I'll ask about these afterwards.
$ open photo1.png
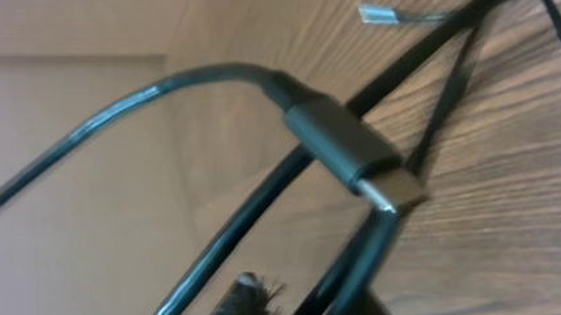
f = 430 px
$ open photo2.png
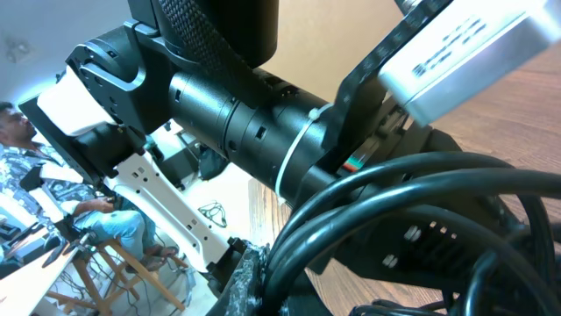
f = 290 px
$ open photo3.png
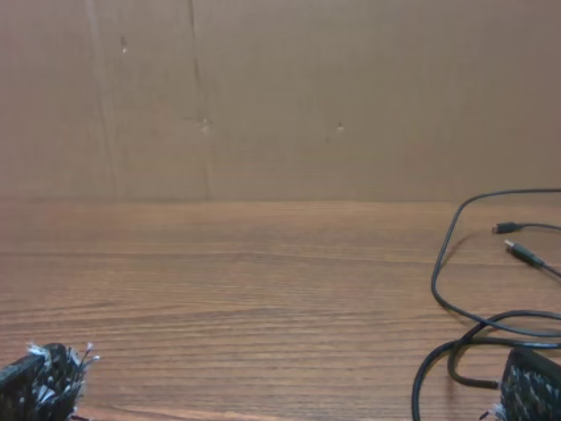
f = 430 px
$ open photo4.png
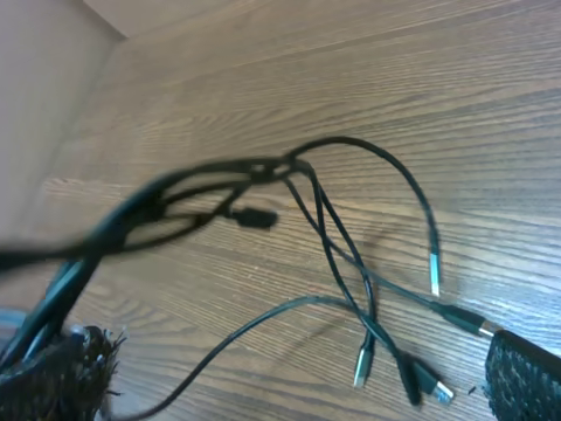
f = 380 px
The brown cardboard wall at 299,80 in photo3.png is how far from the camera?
About 572 millimetres.
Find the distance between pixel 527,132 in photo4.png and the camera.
Pixel 527,132 in photo4.png sits about 291 millimetres away.
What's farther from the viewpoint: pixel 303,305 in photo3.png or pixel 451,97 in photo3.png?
Pixel 451,97 in photo3.png is the farther one.
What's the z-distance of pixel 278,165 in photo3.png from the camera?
623 millimetres or so.
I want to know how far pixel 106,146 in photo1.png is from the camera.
Approximately 1013 millimetres.
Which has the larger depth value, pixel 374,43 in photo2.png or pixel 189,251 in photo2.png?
Pixel 374,43 in photo2.png is the farther one.
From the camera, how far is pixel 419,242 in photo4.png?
It's about 309 millimetres away.
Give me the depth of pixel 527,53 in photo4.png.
Roughly 317 millimetres.
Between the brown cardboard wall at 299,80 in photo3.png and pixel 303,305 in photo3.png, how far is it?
Looks like 308 millimetres.
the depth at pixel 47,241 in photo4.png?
Approximately 743 millimetres.
